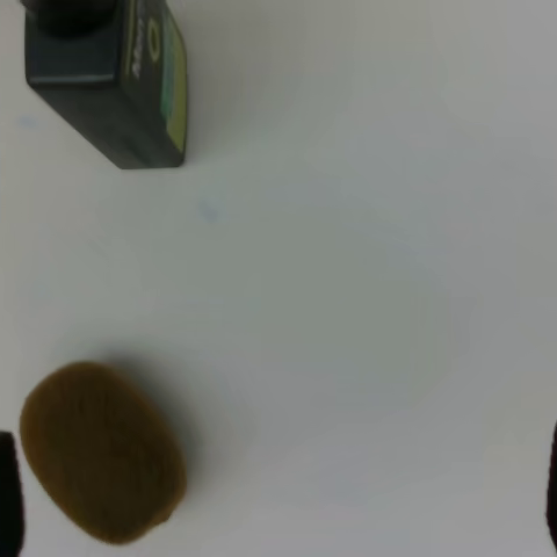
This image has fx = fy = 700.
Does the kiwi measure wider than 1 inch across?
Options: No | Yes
Yes
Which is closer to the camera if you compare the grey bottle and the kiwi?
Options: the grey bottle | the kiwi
the grey bottle
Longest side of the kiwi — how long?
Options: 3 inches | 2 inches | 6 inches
3 inches
